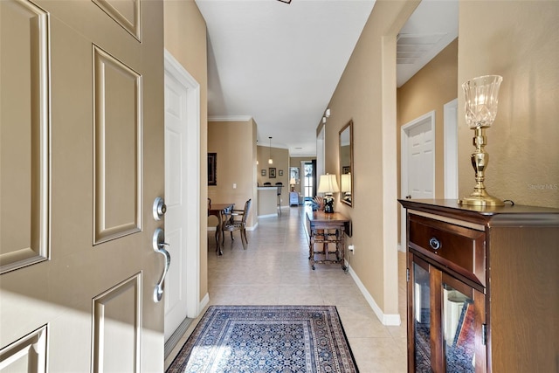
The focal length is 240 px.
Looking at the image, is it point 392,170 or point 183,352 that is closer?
point 183,352

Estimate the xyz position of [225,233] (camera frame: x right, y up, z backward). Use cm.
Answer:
(-133, -117, -607)

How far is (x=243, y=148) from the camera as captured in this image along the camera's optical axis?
20.1 ft

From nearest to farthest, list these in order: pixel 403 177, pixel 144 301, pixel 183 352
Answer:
pixel 144 301, pixel 183 352, pixel 403 177

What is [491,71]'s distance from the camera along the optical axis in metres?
1.02

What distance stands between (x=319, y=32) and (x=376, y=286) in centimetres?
265

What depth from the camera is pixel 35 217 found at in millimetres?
497

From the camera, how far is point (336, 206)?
4520mm

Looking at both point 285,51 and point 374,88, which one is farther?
point 285,51

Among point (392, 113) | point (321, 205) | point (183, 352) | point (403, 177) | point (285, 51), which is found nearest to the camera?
point (183, 352)

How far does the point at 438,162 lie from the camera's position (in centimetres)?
311

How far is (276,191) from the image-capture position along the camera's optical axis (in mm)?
9320

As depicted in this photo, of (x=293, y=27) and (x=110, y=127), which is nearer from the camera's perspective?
(x=110, y=127)

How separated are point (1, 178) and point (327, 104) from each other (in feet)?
16.8

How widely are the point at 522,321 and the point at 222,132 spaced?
6125 millimetres

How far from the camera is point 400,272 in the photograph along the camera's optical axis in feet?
10.3

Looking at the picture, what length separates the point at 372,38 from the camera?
7.59ft

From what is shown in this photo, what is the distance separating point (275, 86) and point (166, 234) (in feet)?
10.4

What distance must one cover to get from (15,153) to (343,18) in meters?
2.75

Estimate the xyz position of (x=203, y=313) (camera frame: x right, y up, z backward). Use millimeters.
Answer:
(-702, -1177, -2270)

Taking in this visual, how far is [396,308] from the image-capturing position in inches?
81.7

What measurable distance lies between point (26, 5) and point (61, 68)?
0.11m

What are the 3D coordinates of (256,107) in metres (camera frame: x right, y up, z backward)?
(-0.50, 1.71, -5.32)
